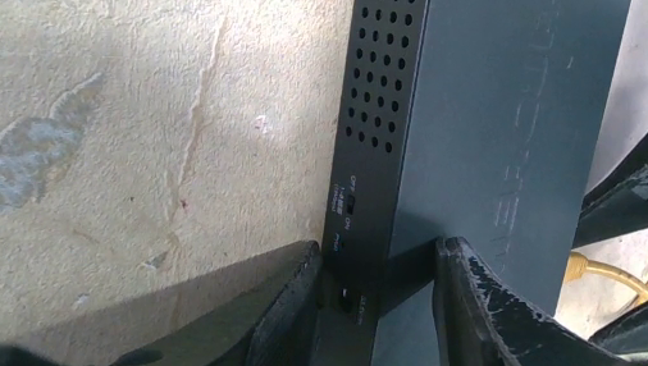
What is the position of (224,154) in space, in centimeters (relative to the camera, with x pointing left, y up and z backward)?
(2.1, 0.7, -12.8)

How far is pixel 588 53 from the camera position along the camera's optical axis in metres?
0.167

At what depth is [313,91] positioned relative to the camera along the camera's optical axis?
0.448 ft

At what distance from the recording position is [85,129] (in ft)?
0.359

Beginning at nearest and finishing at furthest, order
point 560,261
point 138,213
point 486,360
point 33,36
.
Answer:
point 486,360 < point 33,36 < point 138,213 < point 560,261

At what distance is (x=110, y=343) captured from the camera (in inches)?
5.00

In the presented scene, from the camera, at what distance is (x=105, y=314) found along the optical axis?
124 millimetres

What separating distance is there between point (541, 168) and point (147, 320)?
0.392 feet

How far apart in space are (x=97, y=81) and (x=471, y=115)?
0.086 meters

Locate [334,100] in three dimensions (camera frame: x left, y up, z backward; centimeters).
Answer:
(-0.3, 2.1, -14.1)

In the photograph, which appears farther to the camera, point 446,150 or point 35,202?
point 446,150

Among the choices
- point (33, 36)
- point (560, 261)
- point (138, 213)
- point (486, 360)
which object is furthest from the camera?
point (560, 261)

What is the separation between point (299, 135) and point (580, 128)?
0.102 meters

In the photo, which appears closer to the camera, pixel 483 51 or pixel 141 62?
pixel 141 62

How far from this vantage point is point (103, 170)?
0.373ft

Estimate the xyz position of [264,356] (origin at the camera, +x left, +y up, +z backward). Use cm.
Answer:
(0.7, -2.3, -7.6)

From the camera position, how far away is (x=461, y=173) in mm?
144

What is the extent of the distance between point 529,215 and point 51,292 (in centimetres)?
13.2

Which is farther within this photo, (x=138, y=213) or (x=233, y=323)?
(x=138, y=213)

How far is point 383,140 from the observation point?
134mm

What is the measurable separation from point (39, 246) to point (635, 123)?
26.1 cm

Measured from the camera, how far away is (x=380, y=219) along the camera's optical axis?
13.7 centimetres

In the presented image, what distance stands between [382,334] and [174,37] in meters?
0.088
